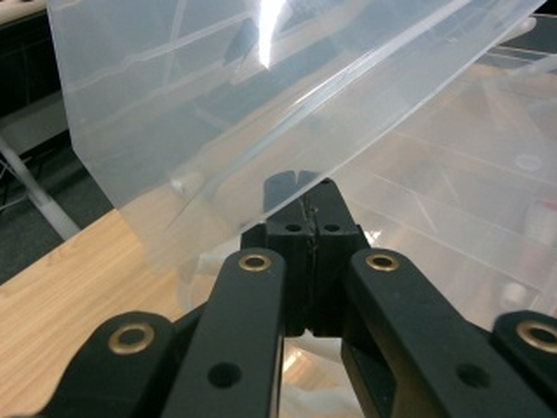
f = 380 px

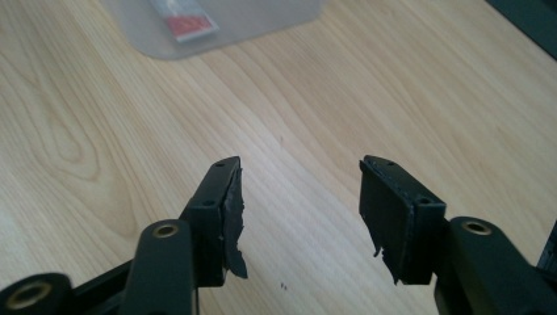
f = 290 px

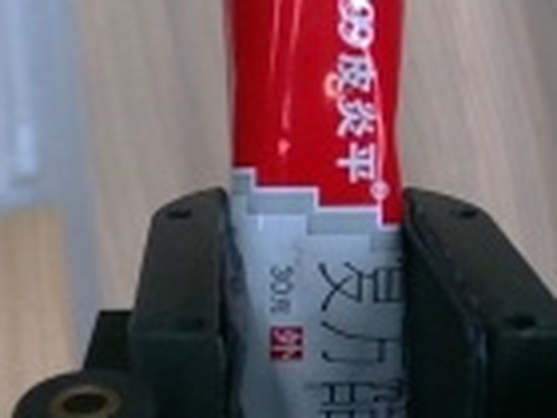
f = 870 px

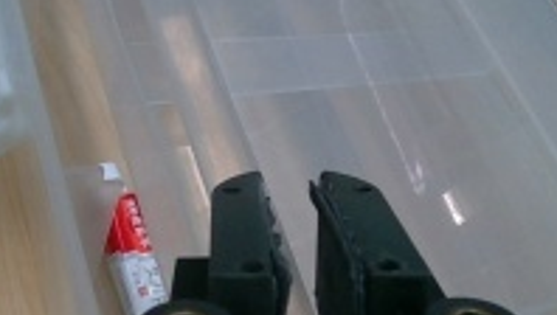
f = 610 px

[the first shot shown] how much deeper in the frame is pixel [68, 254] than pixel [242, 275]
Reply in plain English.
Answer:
Pixel [68, 254] is more remote from the camera than pixel [242, 275] by 31.4 cm.
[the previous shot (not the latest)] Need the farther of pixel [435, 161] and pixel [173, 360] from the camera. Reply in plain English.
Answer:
Ranking pixel [435, 161] and pixel [173, 360] by depth, the farther comes out as pixel [435, 161].
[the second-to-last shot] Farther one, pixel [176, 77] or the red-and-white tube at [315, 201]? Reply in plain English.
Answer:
Depth comparison of pixel [176, 77] and the red-and-white tube at [315, 201]: the farther is pixel [176, 77].
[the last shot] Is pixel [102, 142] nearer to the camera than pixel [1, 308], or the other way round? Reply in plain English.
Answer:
For pixel [1, 308] versus pixel [102, 142], closer to the camera is pixel [1, 308].
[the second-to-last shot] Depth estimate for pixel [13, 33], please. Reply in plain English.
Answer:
Pixel [13, 33] appears at a camera distance of 15.4 cm.
